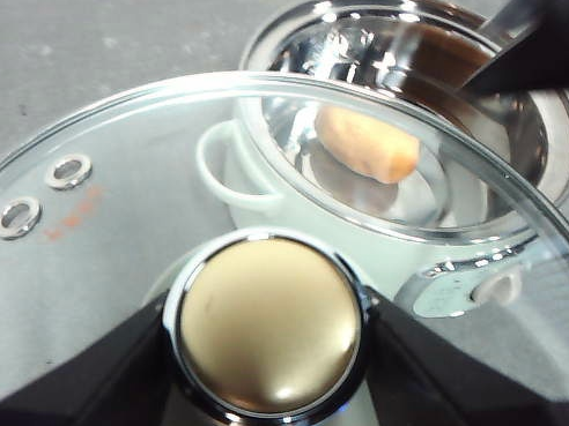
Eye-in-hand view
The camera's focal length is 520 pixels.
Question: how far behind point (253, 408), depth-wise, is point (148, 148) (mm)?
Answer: Close to 378 millimeters.

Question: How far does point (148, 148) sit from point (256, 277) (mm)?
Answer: Roughly 393 millimeters.

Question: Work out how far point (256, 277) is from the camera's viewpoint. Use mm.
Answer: Roughly 107 millimeters from the viewpoint.

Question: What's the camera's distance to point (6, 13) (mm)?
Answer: Looks like 559 millimeters.

